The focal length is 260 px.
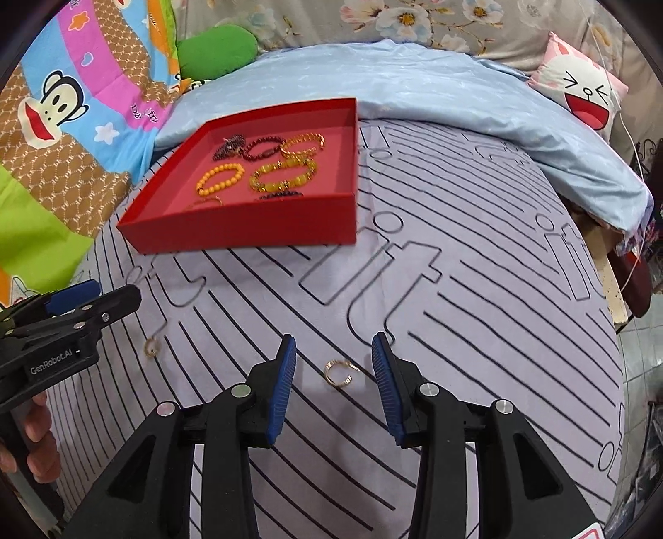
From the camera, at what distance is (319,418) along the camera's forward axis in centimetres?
13.7

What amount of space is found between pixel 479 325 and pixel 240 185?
0.907 feet

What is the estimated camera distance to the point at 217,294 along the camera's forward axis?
0.632 ft

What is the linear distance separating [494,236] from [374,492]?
8.55 inches

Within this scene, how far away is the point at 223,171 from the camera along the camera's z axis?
0.973ft

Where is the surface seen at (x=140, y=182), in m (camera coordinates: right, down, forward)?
(-0.345, -0.172, 0.340)

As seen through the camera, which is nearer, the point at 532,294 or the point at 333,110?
the point at 532,294

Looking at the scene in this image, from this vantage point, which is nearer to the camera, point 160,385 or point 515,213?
point 160,385

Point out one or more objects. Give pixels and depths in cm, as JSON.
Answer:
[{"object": "red tray", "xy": [248, 228], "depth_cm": 19.1}]

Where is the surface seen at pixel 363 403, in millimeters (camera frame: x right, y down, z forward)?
(18, 74, 139)

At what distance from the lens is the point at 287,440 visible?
0.130m

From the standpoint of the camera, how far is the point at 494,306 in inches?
6.29

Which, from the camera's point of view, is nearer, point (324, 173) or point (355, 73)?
point (324, 173)

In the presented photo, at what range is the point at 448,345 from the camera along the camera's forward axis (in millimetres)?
151

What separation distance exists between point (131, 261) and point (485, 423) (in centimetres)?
33.5

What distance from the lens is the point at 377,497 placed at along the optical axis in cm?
10.5

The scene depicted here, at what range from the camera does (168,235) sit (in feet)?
0.656

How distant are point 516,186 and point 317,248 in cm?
24.4
